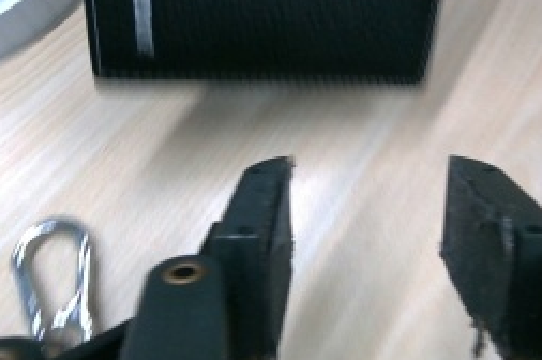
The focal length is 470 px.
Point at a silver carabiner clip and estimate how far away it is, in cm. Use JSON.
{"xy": [65, 333], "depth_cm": 12.9}
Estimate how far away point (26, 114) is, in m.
0.164
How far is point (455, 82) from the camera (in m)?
0.181
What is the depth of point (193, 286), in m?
0.067
